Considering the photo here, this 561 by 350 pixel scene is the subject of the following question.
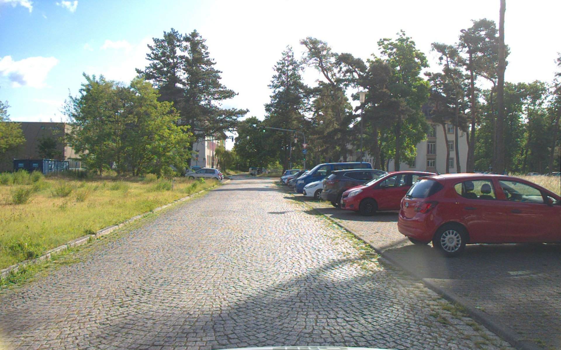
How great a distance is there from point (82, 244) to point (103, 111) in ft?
131

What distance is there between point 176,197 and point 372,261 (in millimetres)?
15593

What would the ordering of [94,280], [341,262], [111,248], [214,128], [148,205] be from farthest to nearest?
[214,128] > [148,205] > [111,248] > [341,262] > [94,280]

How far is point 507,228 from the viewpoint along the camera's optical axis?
8741mm

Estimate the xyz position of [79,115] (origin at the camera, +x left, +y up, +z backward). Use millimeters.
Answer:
(20130, 5262, -46278)

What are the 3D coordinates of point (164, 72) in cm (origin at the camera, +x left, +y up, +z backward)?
(1772, 1405, -6957)

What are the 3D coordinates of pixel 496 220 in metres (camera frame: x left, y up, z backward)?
(-3.91, -0.85, -8.72)

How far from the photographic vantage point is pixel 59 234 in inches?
379

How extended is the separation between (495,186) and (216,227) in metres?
6.60

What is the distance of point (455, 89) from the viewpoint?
76558 millimetres

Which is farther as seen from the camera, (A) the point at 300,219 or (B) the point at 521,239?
(A) the point at 300,219

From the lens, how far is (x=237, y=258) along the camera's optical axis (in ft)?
25.7

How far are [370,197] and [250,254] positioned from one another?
8.88 metres

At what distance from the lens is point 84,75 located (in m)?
48.6

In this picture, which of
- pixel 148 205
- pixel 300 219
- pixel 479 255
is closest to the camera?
pixel 479 255

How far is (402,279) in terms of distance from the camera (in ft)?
22.4

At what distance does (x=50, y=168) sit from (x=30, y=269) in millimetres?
39006

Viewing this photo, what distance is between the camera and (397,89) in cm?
5994

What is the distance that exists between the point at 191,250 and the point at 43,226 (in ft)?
13.4

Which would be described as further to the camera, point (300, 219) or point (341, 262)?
point (300, 219)

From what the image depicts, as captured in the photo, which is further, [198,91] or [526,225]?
[198,91]

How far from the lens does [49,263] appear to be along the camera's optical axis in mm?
8087

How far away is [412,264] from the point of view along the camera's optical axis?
25.6ft
